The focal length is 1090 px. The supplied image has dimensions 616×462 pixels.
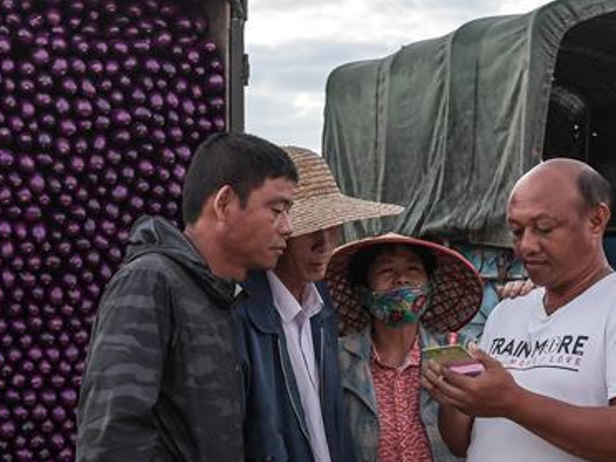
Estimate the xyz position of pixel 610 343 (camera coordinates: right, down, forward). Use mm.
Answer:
(659, 247, 2390)

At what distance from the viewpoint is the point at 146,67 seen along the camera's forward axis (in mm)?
4264

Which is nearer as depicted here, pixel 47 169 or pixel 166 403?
pixel 166 403

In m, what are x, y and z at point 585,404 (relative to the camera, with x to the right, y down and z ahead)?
(0.60, 0.38, 2.38)

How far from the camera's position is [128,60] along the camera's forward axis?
13.8 ft

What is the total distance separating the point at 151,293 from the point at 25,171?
209 cm

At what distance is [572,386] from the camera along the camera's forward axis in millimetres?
2405

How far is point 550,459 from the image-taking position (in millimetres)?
2428

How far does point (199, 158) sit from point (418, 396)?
1.10 metres

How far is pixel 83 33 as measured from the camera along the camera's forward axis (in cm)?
416

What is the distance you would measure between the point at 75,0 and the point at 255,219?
2.17m

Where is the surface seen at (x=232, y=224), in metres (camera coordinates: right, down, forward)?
(-0.16, -0.01, 2.31)

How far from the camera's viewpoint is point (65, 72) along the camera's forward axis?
4.11 m

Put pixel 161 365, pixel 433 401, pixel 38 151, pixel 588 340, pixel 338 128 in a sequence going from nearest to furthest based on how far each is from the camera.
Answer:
1. pixel 161 365
2. pixel 588 340
3. pixel 433 401
4. pixel 38 151
5. pixel 338 128

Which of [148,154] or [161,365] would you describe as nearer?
[161,365]

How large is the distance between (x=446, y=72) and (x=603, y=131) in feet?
5.34

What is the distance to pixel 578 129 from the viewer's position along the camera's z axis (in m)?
7.46

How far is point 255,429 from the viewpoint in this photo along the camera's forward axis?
2.33 metres

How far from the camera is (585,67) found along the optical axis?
6.84 metres

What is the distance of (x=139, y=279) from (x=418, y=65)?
4.79 meters

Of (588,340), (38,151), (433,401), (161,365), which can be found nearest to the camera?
(161,365)

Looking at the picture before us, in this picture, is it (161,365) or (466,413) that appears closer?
(161,365)

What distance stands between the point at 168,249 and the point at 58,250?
202 cm
